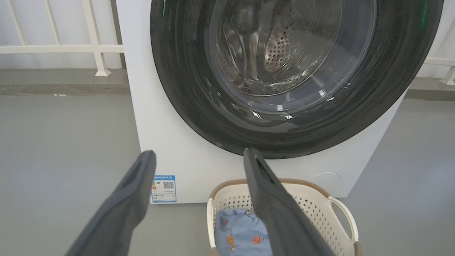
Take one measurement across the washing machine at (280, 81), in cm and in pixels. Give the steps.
Actual span ≈ 51.8 cm
Edges: (129, 81), (410, 81)
Span in pixels = 410 − 129 = 281 px
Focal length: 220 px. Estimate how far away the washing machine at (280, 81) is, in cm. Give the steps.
Distance = focal length × actual span ÷ span in pixels = 220 × 51.8 ÷ 281 = 40.6 cm
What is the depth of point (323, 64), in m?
0.458
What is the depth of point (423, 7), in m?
0.330
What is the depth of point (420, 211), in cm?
62.8
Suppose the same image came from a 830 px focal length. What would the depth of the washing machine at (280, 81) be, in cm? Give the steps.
Distance = focal length × actual span ÷ span in pixels = 830 × 51.8 ÷ 281 = 153.0 cm
